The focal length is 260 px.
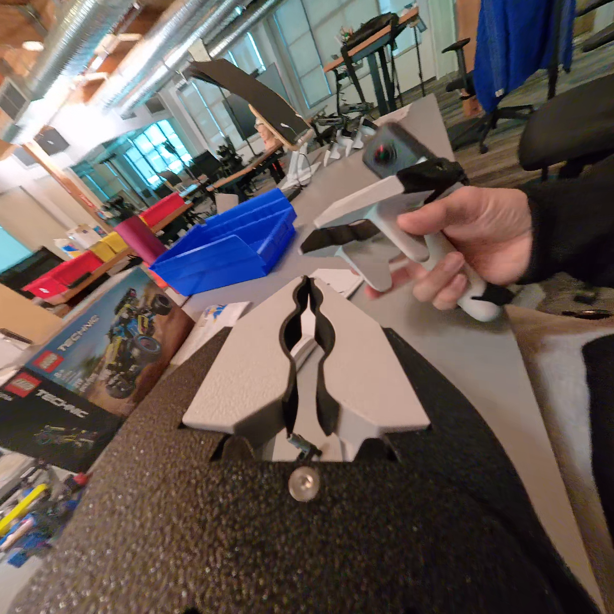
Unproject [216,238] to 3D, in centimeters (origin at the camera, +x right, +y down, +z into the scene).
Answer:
(-25.7, -19.3, 72.7)

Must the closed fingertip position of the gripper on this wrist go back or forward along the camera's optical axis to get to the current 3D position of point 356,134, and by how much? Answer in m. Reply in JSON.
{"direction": "forward", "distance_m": 0.908}

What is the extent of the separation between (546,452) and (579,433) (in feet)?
0.107

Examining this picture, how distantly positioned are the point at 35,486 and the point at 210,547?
37.6cm

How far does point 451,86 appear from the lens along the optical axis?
7.023 feet

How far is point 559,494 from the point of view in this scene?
141 millimetres

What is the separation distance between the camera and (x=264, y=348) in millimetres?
88

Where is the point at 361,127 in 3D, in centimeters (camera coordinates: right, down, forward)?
(22.3, -73.8, 105.8)

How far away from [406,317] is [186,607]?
0.274 metres

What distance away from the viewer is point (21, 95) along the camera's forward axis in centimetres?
360.4

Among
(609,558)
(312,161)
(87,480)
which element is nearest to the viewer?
(609,558)

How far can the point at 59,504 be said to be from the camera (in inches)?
10.36

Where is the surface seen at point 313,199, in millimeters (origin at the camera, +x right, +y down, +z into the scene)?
(21, -355, 848)

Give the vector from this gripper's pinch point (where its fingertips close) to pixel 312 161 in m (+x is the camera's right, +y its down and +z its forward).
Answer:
(0.030, -0.772, 1.237)

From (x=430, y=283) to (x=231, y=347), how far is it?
0.569 ft

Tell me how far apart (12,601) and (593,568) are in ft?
1.439

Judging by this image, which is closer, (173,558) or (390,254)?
(173,558)

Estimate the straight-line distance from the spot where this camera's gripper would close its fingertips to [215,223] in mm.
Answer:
637

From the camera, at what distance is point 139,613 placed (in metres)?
0.036

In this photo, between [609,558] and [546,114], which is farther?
[546,114]

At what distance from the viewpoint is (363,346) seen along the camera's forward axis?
0.290 ft

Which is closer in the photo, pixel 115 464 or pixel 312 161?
pixel 115 464

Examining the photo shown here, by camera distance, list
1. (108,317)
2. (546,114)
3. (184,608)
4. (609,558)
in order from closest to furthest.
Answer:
(184,608) → (609,558) → (108,317) → (546,114)

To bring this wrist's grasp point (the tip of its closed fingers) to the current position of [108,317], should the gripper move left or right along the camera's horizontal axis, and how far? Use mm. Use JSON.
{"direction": "left", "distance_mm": 280}

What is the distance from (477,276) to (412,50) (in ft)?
23.154

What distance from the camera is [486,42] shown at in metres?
1.700

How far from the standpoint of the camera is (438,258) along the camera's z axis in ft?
0.677
